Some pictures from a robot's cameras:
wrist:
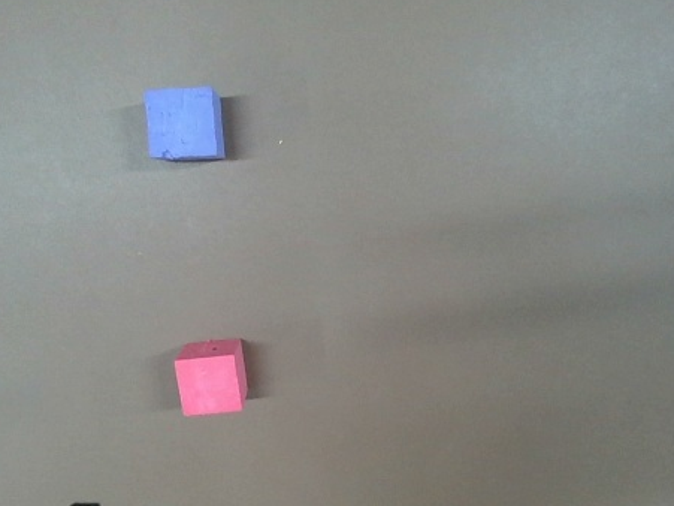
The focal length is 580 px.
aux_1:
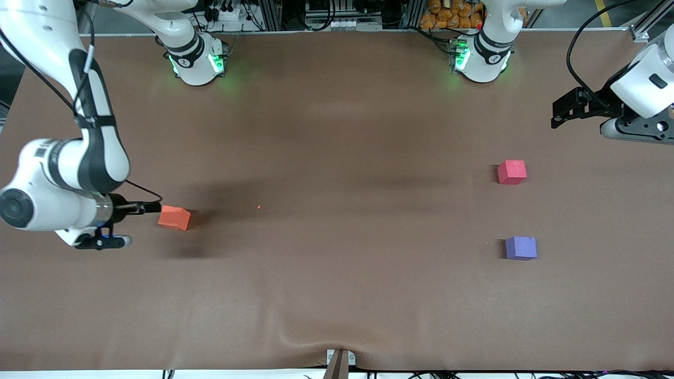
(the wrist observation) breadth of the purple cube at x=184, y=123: 68 mm
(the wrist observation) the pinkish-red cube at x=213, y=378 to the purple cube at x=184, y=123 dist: 239 mm
